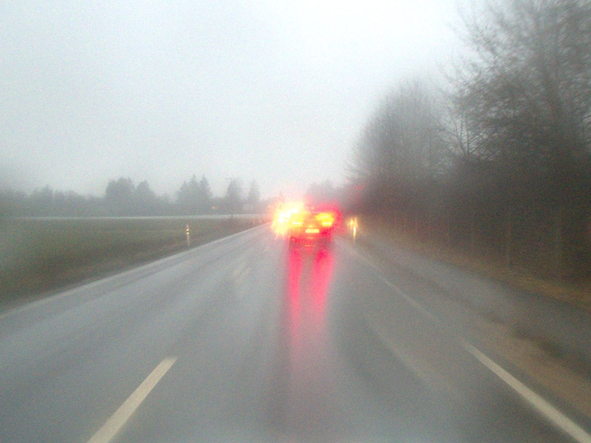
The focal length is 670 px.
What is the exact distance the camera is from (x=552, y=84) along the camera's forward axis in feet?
59.8

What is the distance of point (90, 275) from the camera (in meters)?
18.8

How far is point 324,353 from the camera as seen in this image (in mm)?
7390

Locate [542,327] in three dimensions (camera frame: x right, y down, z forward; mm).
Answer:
(3279, 1342, 8853)

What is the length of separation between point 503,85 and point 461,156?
10995 millimetres

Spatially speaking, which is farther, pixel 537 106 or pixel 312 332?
pixel 537 106

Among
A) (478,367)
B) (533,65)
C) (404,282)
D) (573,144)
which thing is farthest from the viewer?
(533,65)

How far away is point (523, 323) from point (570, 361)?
6.11ft

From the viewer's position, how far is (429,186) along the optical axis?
42.7 m

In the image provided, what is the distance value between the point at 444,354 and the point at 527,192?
17.1m

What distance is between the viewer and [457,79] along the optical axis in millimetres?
28807

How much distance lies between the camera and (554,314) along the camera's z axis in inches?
460

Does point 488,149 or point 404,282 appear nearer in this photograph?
point 404,282

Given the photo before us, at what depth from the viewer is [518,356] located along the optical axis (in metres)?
7.76

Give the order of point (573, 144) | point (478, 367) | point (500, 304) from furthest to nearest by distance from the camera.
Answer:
point (573, 144), point (500, 304), point (478, 367)

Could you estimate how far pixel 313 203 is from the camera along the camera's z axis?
24.4 m

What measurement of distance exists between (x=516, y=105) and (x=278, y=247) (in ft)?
31.9

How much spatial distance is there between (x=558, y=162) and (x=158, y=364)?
60.4 ft

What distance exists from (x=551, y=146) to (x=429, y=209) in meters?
21.4

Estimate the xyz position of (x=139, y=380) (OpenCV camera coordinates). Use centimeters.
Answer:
(-140, 136, 613)

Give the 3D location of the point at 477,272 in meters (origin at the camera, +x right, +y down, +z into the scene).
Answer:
(5.63, 1.51, 20.59)

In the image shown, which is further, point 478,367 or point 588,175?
point 588,175

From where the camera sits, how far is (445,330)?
907 centimetres
